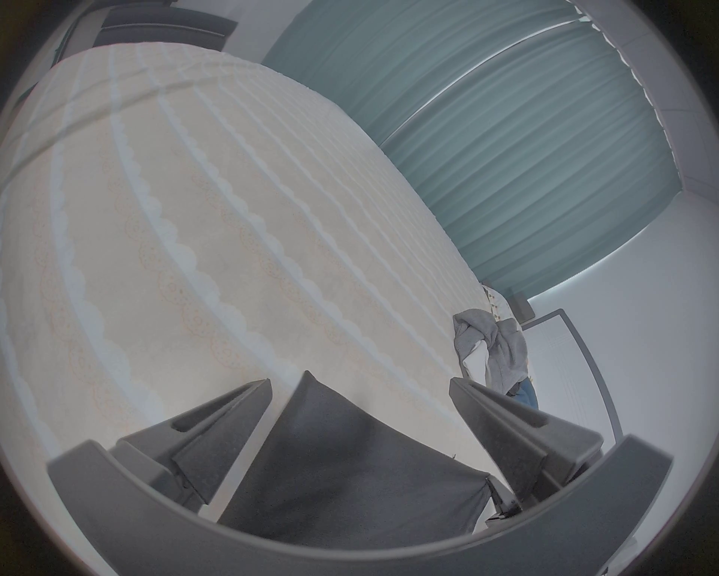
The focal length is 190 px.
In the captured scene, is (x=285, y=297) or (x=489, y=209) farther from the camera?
(x=489, y=209)

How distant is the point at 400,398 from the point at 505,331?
0.35 meters

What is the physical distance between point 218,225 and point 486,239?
5.287ft

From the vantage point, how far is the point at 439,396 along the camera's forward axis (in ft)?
0.82

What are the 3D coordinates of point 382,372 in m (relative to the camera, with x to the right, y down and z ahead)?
(0.025, 0.090, 0.199)

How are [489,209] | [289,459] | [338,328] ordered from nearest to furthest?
[289,459] < [338,328] < [489,209]

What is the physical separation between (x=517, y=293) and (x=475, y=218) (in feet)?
2.50

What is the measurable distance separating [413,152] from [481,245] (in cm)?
85.3

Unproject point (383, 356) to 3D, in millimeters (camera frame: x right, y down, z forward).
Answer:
(28, 76, 212)

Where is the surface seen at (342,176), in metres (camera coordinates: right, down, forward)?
(-0.034, -0.229, 0.363)

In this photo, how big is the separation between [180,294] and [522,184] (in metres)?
1.69

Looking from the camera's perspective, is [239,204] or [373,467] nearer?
[373,467]

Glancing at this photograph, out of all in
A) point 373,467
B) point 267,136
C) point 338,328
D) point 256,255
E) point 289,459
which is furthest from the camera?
point 267,136

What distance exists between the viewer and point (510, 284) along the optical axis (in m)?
1.37

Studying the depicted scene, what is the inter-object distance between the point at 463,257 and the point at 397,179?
0.94 metres

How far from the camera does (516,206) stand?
3.550 feet

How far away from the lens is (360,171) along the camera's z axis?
0.47 meters

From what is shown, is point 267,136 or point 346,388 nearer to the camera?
point 346,388

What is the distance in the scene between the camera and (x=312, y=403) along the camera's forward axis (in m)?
0.13

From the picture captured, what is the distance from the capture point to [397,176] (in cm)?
85.0

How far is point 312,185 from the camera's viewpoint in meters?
0.27

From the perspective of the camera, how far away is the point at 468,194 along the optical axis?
1.19 meters

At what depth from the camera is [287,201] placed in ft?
0.70
